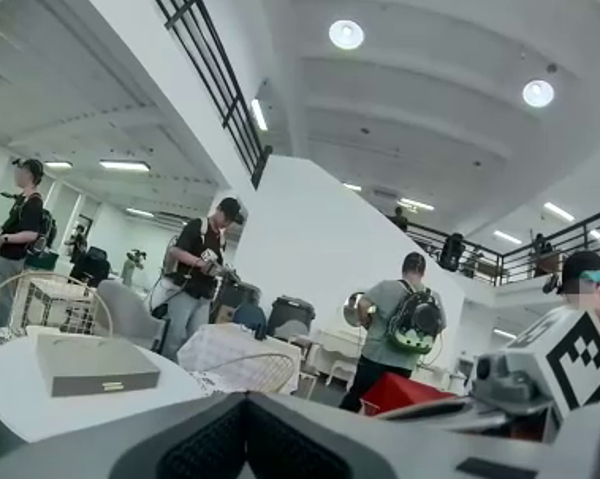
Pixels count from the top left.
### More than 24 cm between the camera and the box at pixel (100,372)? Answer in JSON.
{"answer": true}

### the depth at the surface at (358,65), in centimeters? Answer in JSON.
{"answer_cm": 458.0}

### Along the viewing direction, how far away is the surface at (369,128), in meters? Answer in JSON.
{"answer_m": 6.189}

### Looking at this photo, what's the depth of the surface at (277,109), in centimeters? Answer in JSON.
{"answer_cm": 526.3}

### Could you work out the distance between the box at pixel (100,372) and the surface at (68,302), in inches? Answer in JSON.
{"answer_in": 64.0}

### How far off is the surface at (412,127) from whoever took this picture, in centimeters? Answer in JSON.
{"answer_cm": 571.0}

